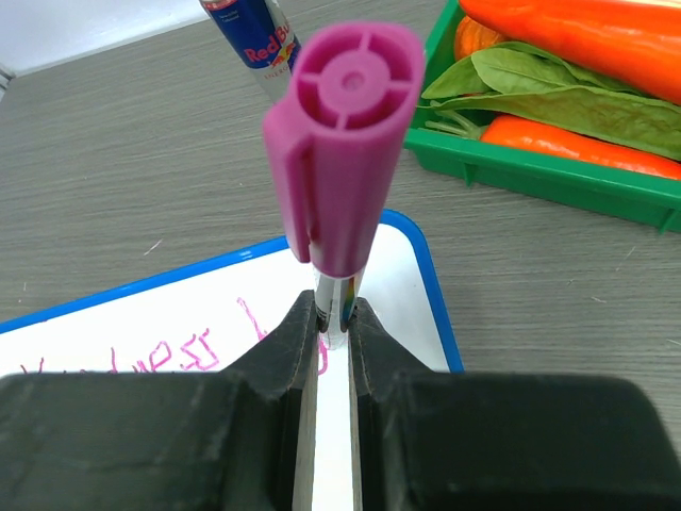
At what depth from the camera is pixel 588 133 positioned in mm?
260

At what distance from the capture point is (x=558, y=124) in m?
0.264

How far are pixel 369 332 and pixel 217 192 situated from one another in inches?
13.76

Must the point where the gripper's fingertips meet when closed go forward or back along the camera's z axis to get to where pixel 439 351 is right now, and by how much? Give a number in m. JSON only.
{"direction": "forward", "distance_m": 0.034}

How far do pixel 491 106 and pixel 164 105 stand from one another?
0.397 metres

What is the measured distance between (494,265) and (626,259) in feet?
0.265

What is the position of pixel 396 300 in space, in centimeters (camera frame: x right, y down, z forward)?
(2.4, 2.0, 18.1)

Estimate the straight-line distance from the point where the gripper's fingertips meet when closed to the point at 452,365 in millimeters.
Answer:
71

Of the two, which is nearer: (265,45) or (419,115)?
(419,115)

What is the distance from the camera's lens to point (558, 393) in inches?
1.33

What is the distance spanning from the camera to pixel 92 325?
220 millimetres

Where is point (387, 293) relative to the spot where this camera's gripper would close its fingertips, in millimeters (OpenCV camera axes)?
(23, -1, 32)

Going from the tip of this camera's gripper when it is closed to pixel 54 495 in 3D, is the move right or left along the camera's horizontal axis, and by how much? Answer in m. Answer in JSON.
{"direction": "left", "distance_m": 0.017}

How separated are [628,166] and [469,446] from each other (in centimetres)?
27.5

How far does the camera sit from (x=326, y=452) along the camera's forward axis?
0.205 metres

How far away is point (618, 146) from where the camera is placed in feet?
0.828

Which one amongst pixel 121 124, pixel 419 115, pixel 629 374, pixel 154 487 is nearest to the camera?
pixel 154 487

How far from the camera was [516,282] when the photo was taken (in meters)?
0.284

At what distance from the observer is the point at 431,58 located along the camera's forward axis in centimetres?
30.5

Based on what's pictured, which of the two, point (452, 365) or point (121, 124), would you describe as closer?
point (452, 365)

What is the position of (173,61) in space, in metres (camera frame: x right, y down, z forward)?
(-0.217, -0.250, 0.533)

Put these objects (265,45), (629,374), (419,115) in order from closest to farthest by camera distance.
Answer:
(629,374), (419,115), (265,45)

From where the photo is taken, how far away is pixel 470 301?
0.291 meters

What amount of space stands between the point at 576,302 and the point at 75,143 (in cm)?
60.2

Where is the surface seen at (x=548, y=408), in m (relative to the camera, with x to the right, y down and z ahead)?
(0.016, 0.012, 0.033)

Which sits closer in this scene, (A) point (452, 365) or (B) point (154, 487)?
(B) point (154, 487)

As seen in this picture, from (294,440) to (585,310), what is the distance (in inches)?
10.11
